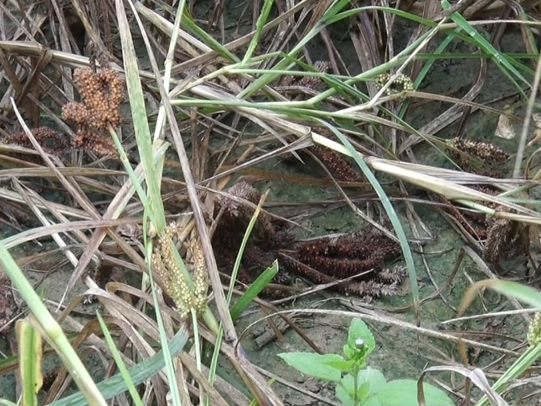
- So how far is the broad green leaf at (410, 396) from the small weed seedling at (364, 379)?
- 4.6 centimeters.
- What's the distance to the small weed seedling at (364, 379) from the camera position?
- 75.1 centimeters.
